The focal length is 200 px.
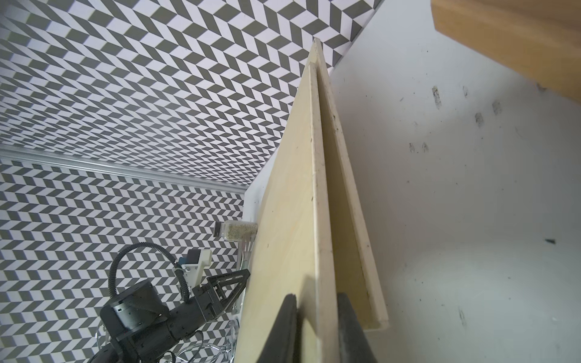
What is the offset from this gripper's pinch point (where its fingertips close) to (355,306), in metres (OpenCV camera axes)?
(0.023, 0.003, 0.003)

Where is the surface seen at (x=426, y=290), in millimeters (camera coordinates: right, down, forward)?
(96, 72, 150)

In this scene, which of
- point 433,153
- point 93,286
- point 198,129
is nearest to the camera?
point 433,153

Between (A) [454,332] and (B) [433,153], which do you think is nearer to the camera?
(A) [454,332]

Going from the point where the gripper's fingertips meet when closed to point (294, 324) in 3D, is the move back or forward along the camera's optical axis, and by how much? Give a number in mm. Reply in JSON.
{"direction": "back", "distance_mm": 22}

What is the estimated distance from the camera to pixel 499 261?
0.12 metres

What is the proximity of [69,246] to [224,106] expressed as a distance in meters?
0.66

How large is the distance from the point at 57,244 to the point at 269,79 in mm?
800

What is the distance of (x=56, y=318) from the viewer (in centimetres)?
58.6

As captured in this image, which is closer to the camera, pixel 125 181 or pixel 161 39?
pixel 161 39

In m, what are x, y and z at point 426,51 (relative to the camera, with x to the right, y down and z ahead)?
(0.118, -0.114, 0.185)

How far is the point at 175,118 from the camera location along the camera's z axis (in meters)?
0.52

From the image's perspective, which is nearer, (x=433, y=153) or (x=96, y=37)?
(x=433, y=153)

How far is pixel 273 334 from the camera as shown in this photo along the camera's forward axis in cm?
6.8

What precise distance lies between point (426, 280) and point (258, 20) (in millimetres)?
375

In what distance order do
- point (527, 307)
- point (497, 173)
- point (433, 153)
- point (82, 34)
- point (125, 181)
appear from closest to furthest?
1. point (527, 307)
2. point (497, 173)
3. point (433, 153)
4. point (82, 34)
5. point (125, 181)

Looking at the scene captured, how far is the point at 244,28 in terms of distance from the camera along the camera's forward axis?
0.32 metres

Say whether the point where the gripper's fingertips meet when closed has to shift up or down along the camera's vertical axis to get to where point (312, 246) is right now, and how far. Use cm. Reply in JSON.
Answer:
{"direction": "up", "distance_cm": 2.4}

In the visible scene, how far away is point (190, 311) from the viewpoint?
0.38 meters

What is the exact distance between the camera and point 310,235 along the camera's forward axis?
10.1 centimetres

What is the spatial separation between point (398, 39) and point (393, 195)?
15.6 cm

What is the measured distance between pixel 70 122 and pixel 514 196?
0.84 meters

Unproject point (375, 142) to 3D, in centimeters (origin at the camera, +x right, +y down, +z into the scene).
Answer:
(8.4, -4.4, 21.8)

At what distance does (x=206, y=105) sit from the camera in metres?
0.48

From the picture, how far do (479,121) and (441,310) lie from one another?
125 millimetres

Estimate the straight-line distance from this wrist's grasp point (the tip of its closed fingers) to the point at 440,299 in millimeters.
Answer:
109

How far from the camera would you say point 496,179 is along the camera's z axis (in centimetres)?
12.8
